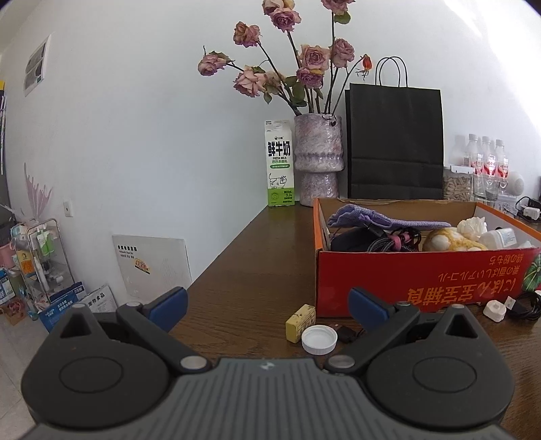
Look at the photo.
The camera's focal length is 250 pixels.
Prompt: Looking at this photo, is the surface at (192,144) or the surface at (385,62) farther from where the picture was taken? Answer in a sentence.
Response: Between the surface at (192,144) and the surface at (385,62), the one lying at greater depth is the surface at (192,144).

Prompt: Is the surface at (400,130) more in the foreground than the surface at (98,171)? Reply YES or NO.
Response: YES

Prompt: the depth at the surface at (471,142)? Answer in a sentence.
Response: The distance between the camera and the surface at (471,142) comes out to 54.0 cm.

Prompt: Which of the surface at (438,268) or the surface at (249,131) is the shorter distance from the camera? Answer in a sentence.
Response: Comparing how far the surface at (438,268) and the surface at (249,131) are from the camera, the nearer is the surface at (438,268).

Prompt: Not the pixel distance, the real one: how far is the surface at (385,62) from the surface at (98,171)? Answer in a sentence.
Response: The real-world distance between the surface at (385,62) and the surface at (98,171) is approximately 116.3 cm.

